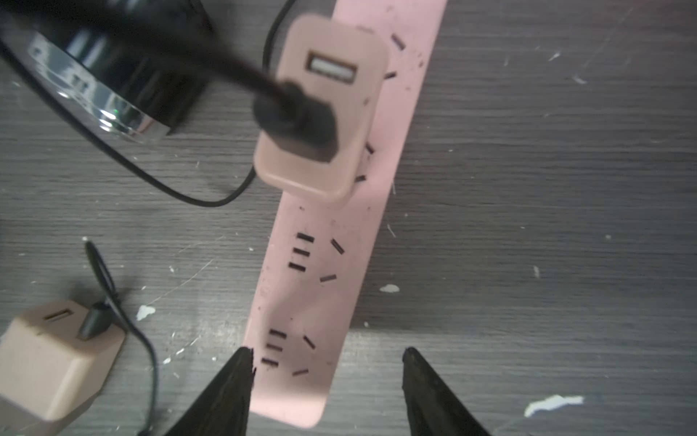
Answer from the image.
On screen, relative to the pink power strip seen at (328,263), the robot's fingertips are lower.
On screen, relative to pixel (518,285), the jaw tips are lower.
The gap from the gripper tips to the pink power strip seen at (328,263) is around 3.5 centimetres.
